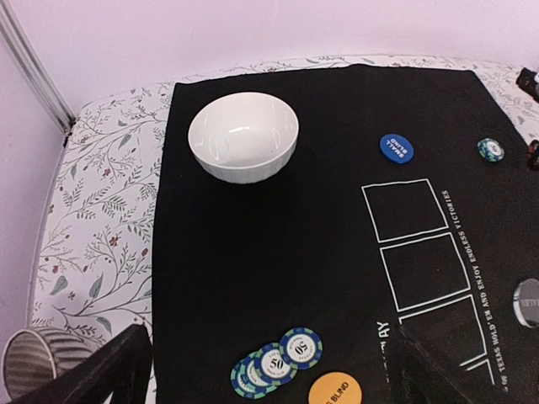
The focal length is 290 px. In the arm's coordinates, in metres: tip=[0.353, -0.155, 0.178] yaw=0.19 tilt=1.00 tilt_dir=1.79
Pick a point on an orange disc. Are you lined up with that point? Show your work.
Orange disc: pixel (338, 387)
Where the gripper would land if lowered vertically: (275, 352)
Error right in the image ≈ 0.056 m
Error up in the image ≈ -0.036 m
Image right, in the arm's axes = (cos(yaw), sin(yaw)) = (cos(0.19), sin(0.19)) = (0.982, 0.189)
Image up, in the arm's axes = (-sin(yaw), cos(yaw)) = (-0.189, 0.982)
Move = error right × image right + error up × image up = 0.056 × (0.982, 0.189) + (-0.036) × (-0.189, 0.982) = (0.062, -0.025) m
Goal = tip + move = (0.353, -0.155) + (0.062, -0.025) = (0.415, -0.180) m
Distance to move = √(0.062² + (-0.025)²) = 0.067 m
Lined up (within 0.02 m)? 0.067 ≥ 0.02, so no
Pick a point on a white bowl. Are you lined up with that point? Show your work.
White bowl: pixel (242, 136)
Where the gripper would land if lowered vertically: (275, 352)
Error right in the image ≈ -0.037 m
Error up in the image ≈ 0.241 m
Image right, in the arm's axes = (cos(yaw), sin(yaw)) = (cos(0.19), sin(0.19)) = (0.982, 0.189)
Image up, in the arm's axes = (-sin(yaw), cos(yaw)) = (-0.189, 0.982)
Move = error right × image right + error up × image up = -0.037 × (0.982, 0.189) + 0.241 × (-0.189, 0.982) = (-0.082, 0.230) m
Goal = tip + move = (0.353, -0.155) + (-0.082, 0.230) = (0.271, 0.075) m
Distance to move = √((-0.082)² + 0.230²) = 0.244 m
Lined up (within 0.02 m)? 0.244 ≥ 0.02, so no
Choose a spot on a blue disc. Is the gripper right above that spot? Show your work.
Blue disc: pixel (396, 146)
Where the gripper would land if lowered vertically: (275, 352)
Error right in the image ≈ 0.165 m
Error up in the image ≈ 0.239 m
Image right, in the arm's axes = (cos(yaw), sin(yaw)) = (cos(0.19), sin(0.19)) = (0.982, 0.189)
Image up, in the arm's axes = (-sin(yaw), cos(yaw)) = (-0.189, 0.982)
Move = error right × image right + error up × image up = 0.165 × (0.982, 0.189) + 0.239 × (-0.189, 0.982) = (0.117, 0.266) m
Goal = tip + move = (0.353, -0.155) + (0.117, 0.266) = (0.470, 0.111) m
Distance to move = √(0.117² + 0.266²) = 0.291 m
Lined up (within 0.02 m)? 0.291 ≥ 0.02, so no
